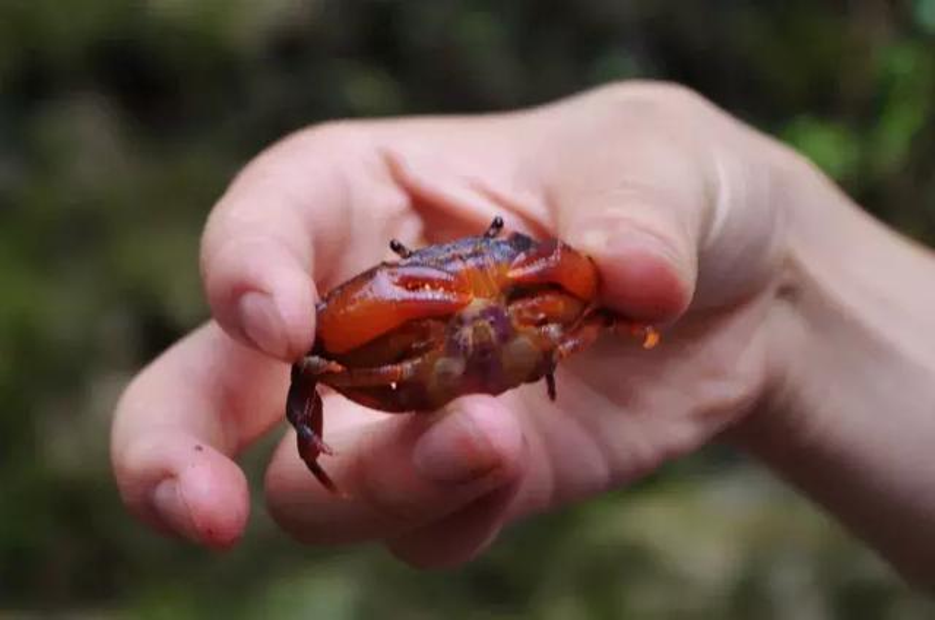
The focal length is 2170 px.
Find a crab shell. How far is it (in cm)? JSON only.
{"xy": [447, 329], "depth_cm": 28.1}
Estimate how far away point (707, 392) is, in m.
0.368
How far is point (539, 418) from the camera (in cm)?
34.9
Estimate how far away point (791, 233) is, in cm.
37.9
